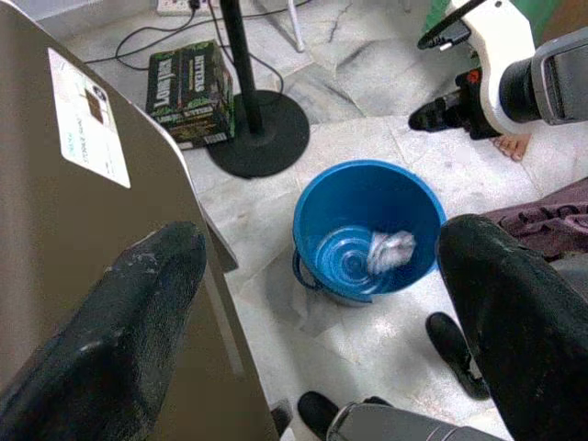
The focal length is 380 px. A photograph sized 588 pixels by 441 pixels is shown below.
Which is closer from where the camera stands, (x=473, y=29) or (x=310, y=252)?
(x=473, y=29)

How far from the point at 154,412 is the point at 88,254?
0.421 feet

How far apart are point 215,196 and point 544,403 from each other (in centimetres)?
91.8

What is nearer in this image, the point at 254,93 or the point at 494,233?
the point at 494,233

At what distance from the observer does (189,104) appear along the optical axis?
87.1 cm

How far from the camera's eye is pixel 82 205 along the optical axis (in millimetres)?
191

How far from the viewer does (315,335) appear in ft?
2.649

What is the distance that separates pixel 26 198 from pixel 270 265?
721 millimetres

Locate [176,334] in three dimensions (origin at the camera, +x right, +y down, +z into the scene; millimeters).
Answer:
(-28, 26, 86)

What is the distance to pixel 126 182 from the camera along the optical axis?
0.239m

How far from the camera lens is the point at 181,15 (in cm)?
118.3

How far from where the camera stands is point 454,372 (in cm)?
76.3

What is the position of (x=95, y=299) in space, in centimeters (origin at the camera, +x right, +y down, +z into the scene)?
(-3.3, 1.3, 6.2)

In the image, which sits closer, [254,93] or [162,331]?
[162,331]

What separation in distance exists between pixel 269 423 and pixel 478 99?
30.9cm

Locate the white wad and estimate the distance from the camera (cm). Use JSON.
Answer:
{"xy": [391, 248], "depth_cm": 76.9}

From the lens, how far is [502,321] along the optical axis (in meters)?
0.074

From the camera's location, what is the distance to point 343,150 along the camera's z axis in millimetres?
986
